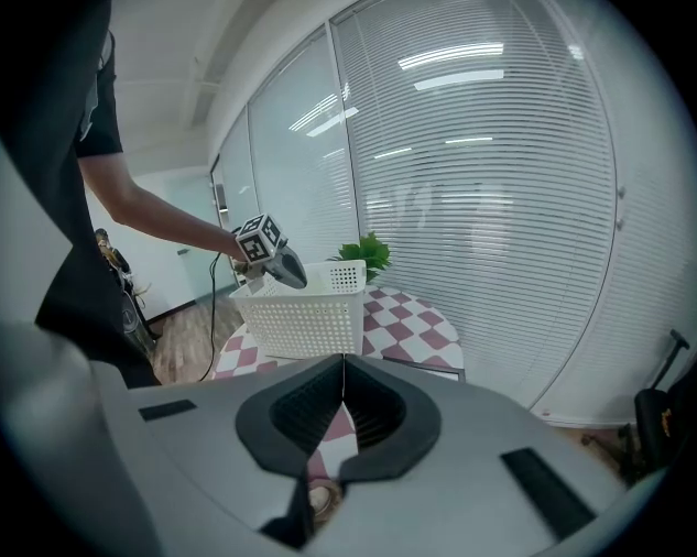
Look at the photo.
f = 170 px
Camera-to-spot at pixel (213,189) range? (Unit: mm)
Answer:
The depth is 2295 mm.
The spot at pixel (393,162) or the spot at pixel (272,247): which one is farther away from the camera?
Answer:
The spot at pixel (393,162) is farther.
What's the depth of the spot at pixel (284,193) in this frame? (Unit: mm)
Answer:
Estimated at 1074 mm.
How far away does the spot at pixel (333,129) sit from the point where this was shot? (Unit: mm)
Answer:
Maybe 669 mm.
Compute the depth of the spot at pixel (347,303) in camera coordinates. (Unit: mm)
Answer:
Close to 342 mm.
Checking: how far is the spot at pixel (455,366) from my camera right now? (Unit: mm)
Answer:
353 mm, roughly.
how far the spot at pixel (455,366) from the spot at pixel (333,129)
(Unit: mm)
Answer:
Roughly 1086 mm in a straight line.
